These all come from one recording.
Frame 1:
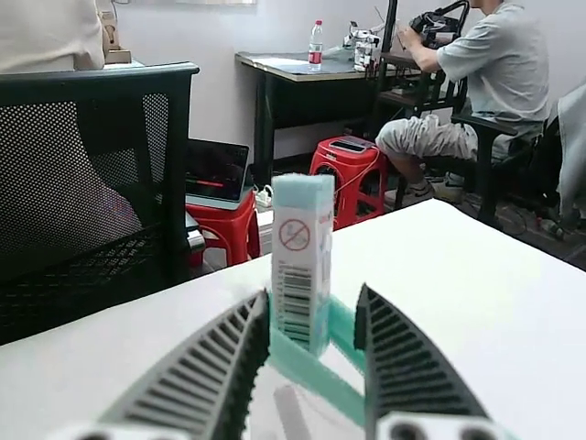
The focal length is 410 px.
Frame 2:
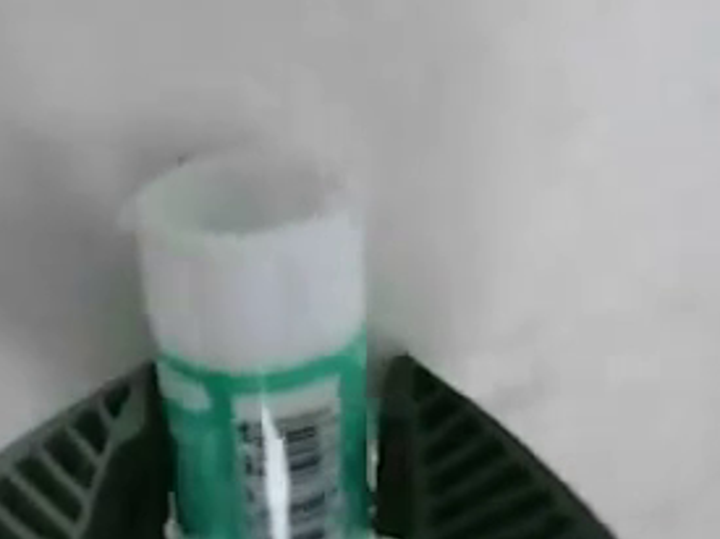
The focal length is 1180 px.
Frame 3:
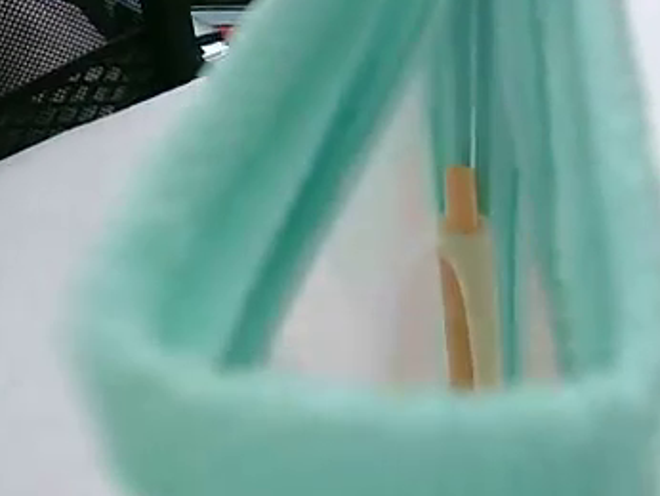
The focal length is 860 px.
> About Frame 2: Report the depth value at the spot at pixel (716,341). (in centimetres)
It's about 13.3 cm away.
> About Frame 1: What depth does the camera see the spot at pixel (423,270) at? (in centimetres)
Estimated at 54.3 cm.
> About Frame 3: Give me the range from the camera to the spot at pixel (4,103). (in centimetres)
Approximately 71.5 cm.
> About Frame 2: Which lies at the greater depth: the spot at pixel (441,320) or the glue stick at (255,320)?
That would be the spot at pixel (441,320).
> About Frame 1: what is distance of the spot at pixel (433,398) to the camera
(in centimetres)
The spot at pixel (433,398) sits about 8.2 cm away.
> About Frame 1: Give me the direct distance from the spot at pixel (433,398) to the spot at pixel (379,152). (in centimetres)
204.3 cm
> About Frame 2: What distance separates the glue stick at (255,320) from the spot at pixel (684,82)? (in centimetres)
4.9 cm
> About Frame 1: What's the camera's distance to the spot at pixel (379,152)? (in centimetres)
It's roughly 205.2 cm from the lens.
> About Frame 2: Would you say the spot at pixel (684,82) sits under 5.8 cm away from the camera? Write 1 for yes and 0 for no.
0
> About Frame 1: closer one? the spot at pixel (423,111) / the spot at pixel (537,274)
The closer one is the spot at pixel (537,274).
